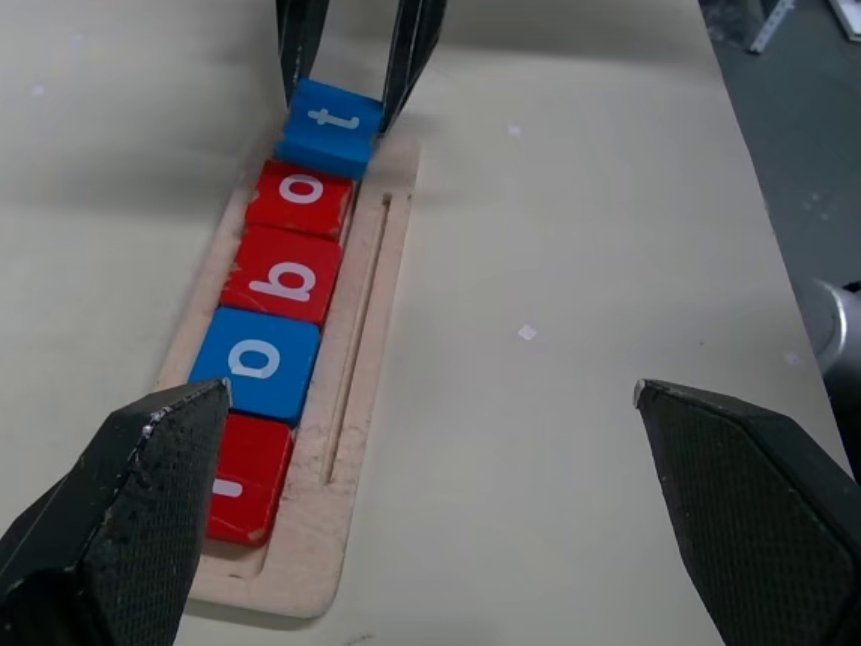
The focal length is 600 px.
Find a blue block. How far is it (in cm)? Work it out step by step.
Position in the image: (265, 353)
Opposite edges: (201, 349), (309, 376)
Span in pixels = sqrt((309 - 201)**2 + (376 - 349)**2) = 111 px
True span ~ 3.1 cm
Depth = focal length * true span / span in pixels = 600 * 3.1 / 111 = 16.8 cm
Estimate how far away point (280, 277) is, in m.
0.178
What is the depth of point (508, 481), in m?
0.155
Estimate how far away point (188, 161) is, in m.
0.205
